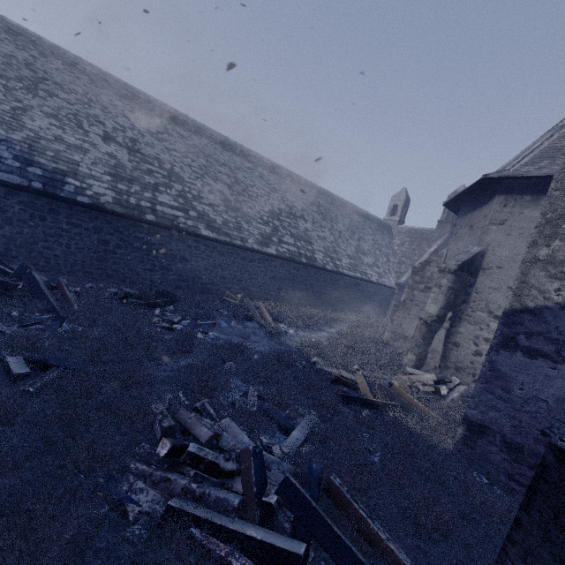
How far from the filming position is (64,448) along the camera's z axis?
3074mm

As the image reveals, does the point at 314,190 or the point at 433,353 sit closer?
the point at 433,353

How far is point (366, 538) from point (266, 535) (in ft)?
3.95

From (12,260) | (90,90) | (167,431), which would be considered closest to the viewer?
(167,431)

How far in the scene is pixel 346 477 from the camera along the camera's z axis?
3.89m

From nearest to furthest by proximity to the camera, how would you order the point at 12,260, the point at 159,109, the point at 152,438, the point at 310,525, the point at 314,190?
the point at 310,525, the point at 152,438, the point at 12,260, the point at 159,109, the point at 314,190

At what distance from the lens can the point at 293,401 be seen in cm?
563

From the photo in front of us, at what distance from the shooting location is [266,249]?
1377 cm

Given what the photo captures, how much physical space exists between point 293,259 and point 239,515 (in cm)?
1254

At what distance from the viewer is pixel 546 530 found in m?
2.29

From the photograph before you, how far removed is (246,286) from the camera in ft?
45.1

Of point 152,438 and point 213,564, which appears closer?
point 213,564

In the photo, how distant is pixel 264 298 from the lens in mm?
14562

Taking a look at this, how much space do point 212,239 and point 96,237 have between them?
13.4ft

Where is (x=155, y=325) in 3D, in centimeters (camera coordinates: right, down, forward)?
(-335, 113, 746)

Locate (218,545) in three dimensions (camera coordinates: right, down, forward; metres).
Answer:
(-0.57, 2.35, 2.53)

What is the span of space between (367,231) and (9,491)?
80.9 feet

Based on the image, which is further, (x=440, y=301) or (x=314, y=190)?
(x=314, y=190)

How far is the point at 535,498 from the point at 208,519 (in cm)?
291

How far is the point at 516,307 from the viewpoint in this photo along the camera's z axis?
5324 millimetres

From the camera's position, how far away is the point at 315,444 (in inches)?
174

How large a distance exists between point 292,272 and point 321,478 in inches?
479

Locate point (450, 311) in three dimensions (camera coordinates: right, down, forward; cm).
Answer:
(566, 97, 951)
